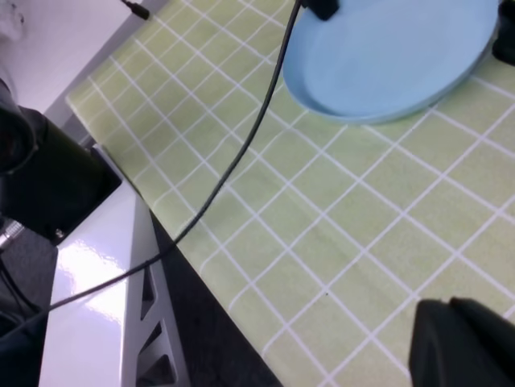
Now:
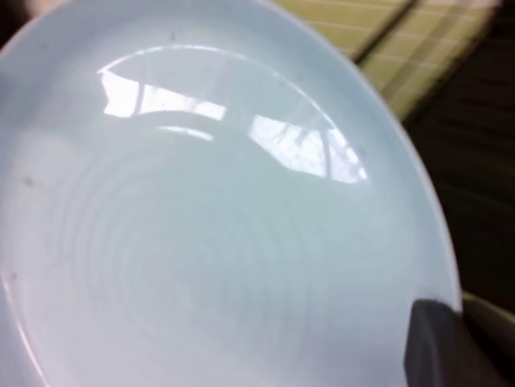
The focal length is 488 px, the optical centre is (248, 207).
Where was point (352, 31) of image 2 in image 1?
out of view
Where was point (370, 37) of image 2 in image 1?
out of view
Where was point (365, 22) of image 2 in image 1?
out of view
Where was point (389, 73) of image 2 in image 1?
out of view
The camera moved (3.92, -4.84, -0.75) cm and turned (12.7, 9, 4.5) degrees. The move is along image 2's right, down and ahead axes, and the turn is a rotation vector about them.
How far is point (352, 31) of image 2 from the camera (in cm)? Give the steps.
Same point in image 1: out of view, so can't triangulate
Depth by eye ≈ 53.2 cm
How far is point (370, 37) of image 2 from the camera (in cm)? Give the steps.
Same point in image 1: out of view, so can't triangulate
Depth by eye ≈ 51.6 cm
